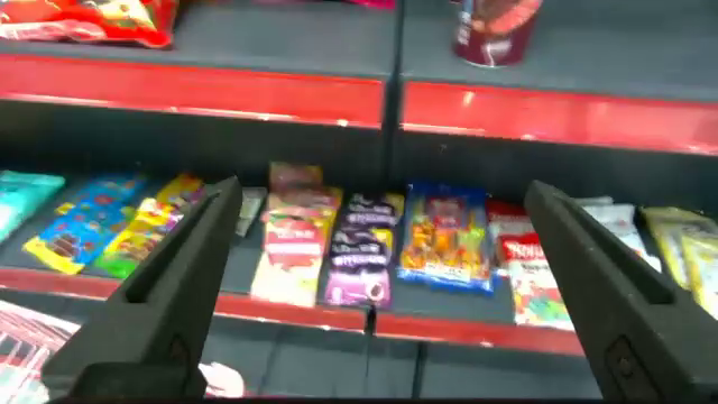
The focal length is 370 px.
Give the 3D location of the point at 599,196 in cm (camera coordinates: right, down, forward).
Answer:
(50.3, -2.4, 76.2)

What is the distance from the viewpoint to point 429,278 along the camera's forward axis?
61.0cm

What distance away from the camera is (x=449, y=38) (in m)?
0.365

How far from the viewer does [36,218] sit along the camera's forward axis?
744 millimetres

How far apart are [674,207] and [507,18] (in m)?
0.743

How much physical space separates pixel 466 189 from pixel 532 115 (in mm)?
449

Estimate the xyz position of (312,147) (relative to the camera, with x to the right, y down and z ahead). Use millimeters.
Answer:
(-92, -121, 727)

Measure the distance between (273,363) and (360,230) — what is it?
0.457 m

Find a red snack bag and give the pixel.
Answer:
(91, 17)

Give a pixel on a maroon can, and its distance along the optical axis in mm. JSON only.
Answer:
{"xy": [493, 31], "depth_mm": 303}

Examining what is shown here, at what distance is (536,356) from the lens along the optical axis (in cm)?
94.7

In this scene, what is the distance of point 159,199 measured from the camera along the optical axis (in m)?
0.731

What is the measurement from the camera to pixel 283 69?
306 mm

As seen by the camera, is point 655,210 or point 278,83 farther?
point 655,210

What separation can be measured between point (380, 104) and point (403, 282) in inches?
15.29

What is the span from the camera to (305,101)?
31.4 centimetres

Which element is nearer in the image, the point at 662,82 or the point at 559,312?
the point at 662,82

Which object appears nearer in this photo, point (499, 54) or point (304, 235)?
point (499, 54)

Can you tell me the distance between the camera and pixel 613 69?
31.4cm
